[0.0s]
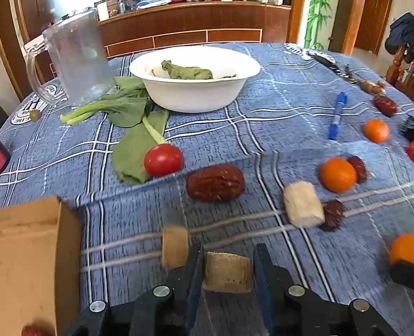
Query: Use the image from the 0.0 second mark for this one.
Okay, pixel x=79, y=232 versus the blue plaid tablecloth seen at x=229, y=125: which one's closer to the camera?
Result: Pixel x=79, y=232
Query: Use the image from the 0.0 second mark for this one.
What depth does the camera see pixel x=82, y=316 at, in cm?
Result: Approximately 5.6 cm
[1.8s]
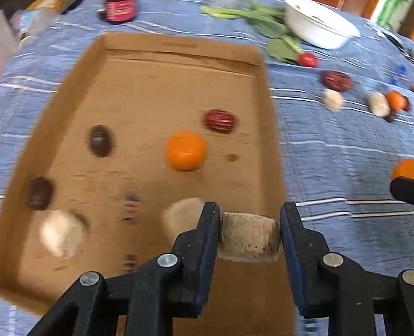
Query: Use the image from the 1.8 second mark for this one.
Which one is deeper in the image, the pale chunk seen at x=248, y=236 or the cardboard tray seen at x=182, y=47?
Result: The cardboard tray
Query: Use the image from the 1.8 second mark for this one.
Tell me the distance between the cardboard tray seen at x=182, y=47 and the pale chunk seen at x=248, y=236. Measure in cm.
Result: Approximately 25.6 cm
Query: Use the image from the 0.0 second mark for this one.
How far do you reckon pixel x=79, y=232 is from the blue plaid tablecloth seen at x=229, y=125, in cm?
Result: Approximately 18.2 cm
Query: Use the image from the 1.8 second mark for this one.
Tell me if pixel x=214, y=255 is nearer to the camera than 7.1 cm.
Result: No
